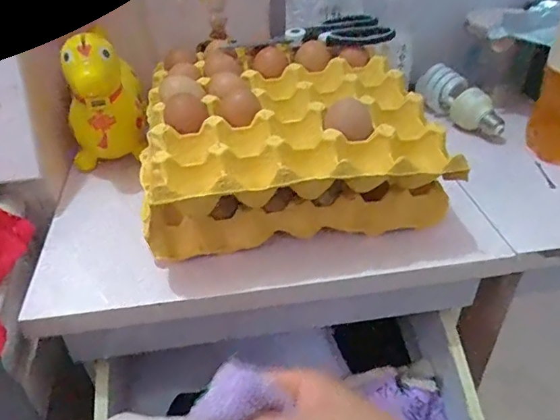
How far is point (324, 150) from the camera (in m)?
0.449
